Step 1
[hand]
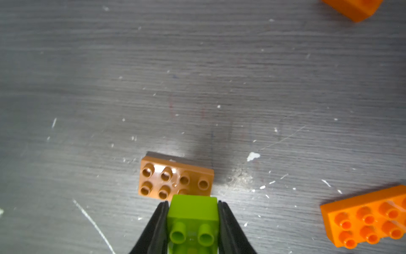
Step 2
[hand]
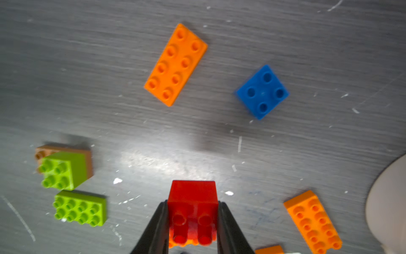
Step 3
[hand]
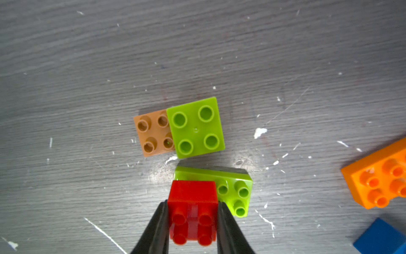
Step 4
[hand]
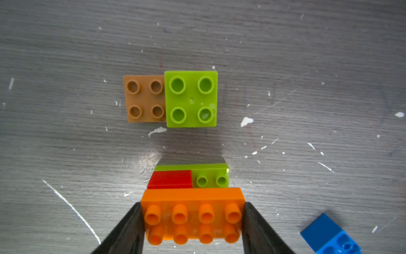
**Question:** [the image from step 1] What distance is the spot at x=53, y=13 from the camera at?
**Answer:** 11.6 cm.

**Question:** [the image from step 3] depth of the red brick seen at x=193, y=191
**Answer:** 9.5 cm.

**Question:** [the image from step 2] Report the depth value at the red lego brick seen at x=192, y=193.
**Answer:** 9.3 cm.

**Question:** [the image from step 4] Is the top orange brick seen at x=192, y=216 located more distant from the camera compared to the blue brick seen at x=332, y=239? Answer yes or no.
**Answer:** No.

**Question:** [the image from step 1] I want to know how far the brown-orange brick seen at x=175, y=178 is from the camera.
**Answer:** 11.7 cm.

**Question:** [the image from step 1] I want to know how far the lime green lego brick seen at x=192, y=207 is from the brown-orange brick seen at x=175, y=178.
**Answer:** 3.6 cm.

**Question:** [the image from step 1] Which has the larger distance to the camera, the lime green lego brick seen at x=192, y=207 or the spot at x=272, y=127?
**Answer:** The spot at x=272, y=127.

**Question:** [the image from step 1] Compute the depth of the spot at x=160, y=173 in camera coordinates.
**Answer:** 11.7 cm.

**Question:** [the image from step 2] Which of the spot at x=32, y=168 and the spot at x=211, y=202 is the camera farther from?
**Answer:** The spot at x=32, y=168.

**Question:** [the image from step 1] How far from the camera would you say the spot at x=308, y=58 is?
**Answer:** 10.3 cm.

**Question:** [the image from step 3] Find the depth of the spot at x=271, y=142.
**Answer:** 11.3 cm.

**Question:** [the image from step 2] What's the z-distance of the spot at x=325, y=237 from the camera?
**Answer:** 14.9 cm.

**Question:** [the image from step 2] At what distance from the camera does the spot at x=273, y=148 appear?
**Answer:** 14.7 cm.

